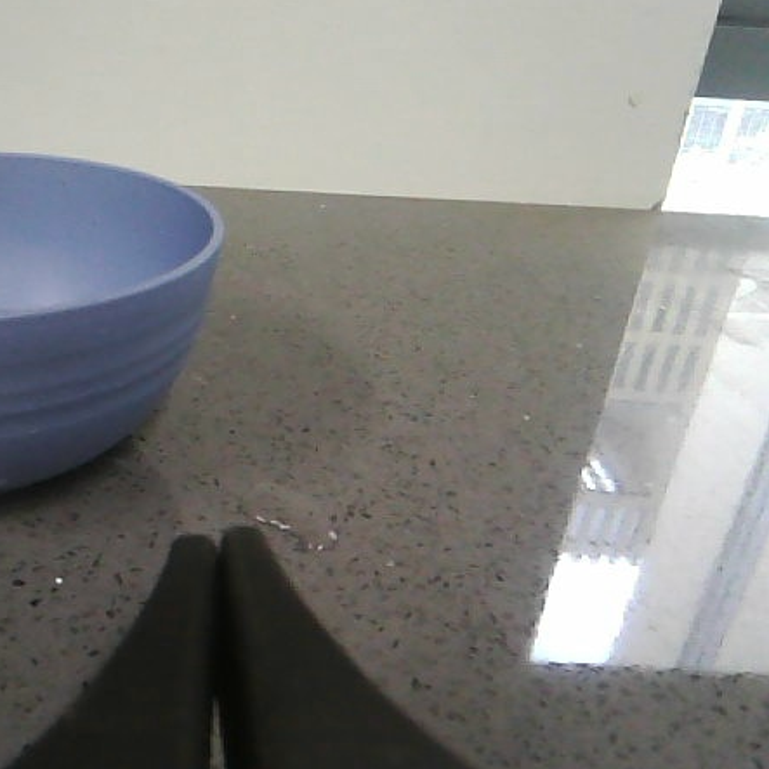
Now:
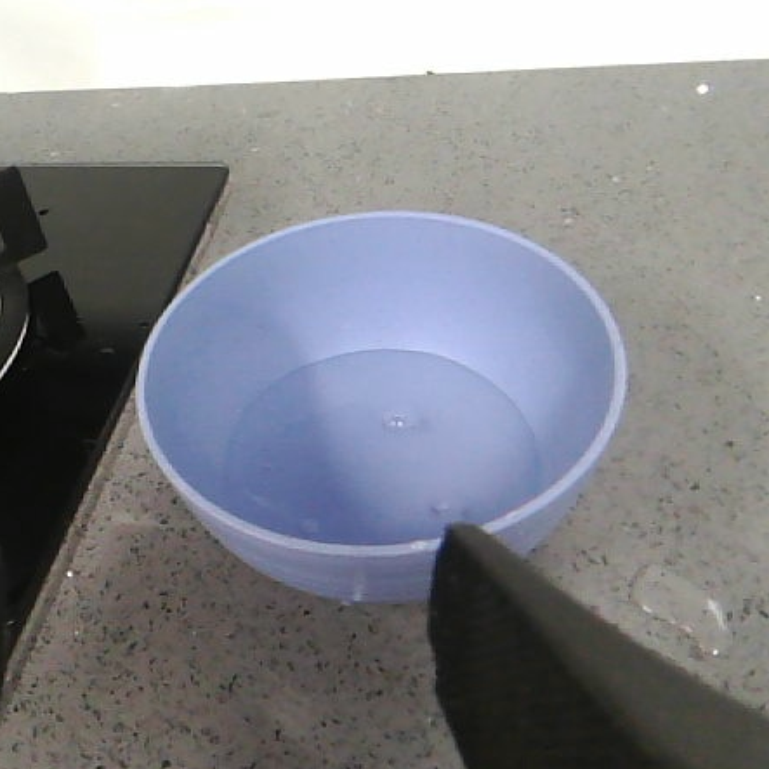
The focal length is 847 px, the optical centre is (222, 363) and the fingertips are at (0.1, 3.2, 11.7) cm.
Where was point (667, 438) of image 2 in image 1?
[282, 398]
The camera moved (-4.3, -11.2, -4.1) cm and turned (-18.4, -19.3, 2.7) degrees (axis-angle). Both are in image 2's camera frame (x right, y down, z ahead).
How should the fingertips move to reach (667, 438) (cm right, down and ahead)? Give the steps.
In image 1: (282, 398)
Lens distortion: small
Without the rotation = (282, 398) rotated by (18.4, 19.3, -2.7) degrees = (594, 97)
Shift in y = 97 - 438 = -341 px
Pixels from centre = 97 - 363 = -266 px
Depth = (focal length × move down - pixels from centre × move ahead) / shift = (847 × (-11.2) - (-266) × (-4.1)) / (-341) = (-9486.4 - 1090.6) / (-341) = -10577 / (-341) = 31.0 cm
Right of the camera = (x - centre x) × depth / focal length = (667 - 222) × 31.0 / 847 = 16.3 cm
Down from the camera = (y - centre y) × depth / focal length = (438 - 363) × 31.0 / 847 = 2.7 cm
Offset = (right, down, depth) - fingertips = (16.3, 2.7, 31.0) - (0.1, 3.2, 11.7) = (16.2, -0.5, 19.3) cm
Would closing now pinch that exact spot? no
